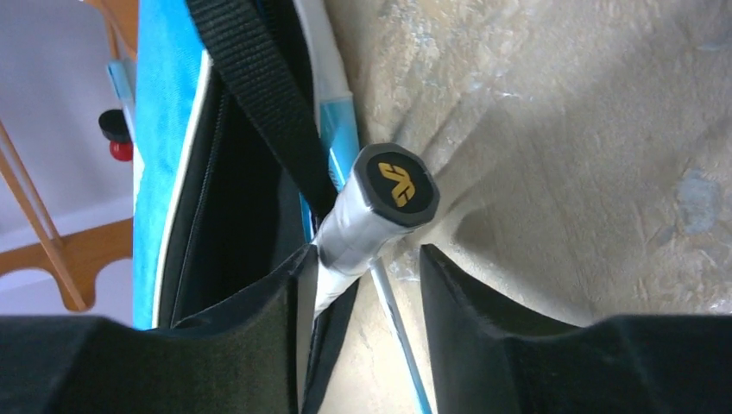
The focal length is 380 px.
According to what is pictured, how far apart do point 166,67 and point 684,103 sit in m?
0.163

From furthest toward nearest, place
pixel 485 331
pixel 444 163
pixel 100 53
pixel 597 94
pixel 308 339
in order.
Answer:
pixel 100 53 > pixel 444 163 > pixel 308 339 > pixel 597 94 > pixel 485 331

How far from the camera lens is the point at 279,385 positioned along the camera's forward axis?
8.6 cm

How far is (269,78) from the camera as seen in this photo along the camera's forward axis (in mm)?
128

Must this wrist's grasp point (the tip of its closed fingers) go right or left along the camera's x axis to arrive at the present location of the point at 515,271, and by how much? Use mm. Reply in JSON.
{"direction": "right", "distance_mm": 53}

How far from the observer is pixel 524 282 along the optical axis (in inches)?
5.26

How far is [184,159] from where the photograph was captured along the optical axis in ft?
0.467

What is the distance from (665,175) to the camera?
92 mm

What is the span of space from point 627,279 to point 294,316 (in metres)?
0.095

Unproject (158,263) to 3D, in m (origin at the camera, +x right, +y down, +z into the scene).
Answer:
(-0.099, 0.023, 0.171)

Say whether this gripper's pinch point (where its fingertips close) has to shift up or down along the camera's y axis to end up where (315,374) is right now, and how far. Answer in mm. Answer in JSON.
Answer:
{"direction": "down", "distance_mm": 103}

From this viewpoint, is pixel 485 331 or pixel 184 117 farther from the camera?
pixel 184 117

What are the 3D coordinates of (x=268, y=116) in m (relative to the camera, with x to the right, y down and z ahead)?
(-0.038, -0.035, 0.135)

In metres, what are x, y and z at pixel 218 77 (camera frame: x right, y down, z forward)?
(-0.052, -0.046, 0.126)

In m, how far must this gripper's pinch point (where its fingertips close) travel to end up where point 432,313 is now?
0.040

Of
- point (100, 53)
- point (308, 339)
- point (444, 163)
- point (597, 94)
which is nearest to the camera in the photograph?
point (597, 94)

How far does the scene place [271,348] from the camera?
8.1 cm

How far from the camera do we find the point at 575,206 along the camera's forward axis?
11.2 centimetres

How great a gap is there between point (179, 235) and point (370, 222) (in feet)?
0.308

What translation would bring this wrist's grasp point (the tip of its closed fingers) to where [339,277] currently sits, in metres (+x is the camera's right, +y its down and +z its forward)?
(-0.012, 0.010, 0.000)

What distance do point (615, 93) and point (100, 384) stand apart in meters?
0.117

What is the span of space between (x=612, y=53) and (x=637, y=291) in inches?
2.58

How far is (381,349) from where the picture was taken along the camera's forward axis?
22.5 cm

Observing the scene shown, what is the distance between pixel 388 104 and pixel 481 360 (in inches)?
4.61

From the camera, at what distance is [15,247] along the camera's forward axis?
24.13 inches

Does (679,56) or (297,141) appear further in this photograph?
(297,141)
